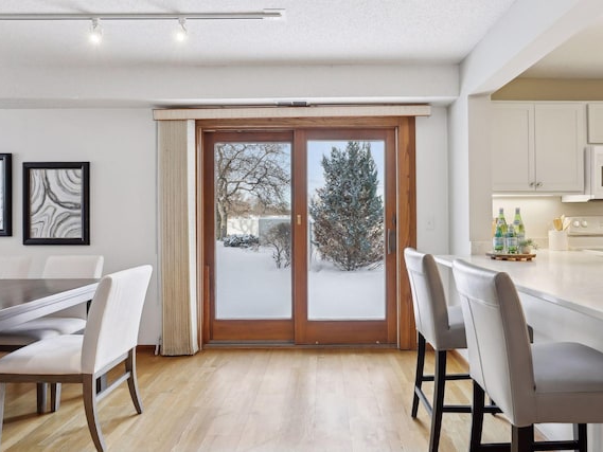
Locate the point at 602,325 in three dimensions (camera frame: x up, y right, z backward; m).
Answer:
(-0.38, 1.16, -1.80)

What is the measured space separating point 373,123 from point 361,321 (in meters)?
1.74

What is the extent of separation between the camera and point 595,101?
387 centimetres

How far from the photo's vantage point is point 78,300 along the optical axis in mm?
2773

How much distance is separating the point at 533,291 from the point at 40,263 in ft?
13.2

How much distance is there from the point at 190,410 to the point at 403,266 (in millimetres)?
2100

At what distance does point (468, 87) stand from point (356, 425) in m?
2.49

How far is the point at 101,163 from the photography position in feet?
13.7

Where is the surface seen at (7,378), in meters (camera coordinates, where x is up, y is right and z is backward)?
(-0.71, -1.36, -2.24)

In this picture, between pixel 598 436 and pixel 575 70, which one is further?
pixel 575 70

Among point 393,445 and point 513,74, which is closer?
point 393,445

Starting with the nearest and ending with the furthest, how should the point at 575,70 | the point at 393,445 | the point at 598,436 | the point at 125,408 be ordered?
the point at 598,436 < the point at 393,445 < the point at 125,408 < the point at 575,70

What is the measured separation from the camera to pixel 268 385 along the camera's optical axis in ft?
10.6

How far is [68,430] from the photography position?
8.42 feet

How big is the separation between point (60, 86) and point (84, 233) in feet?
4.03

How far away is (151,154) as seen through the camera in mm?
4163

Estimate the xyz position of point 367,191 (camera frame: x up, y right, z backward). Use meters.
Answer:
(0.31, 0.59, -4.21)

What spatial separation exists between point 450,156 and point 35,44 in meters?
3.28

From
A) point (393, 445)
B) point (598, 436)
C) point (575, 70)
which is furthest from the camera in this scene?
point (575, 70)

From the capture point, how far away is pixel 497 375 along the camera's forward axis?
55.5 inches

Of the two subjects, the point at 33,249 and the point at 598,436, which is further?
the point at 33,249

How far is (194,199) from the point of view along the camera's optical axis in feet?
13.6

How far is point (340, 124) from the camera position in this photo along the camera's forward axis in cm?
410
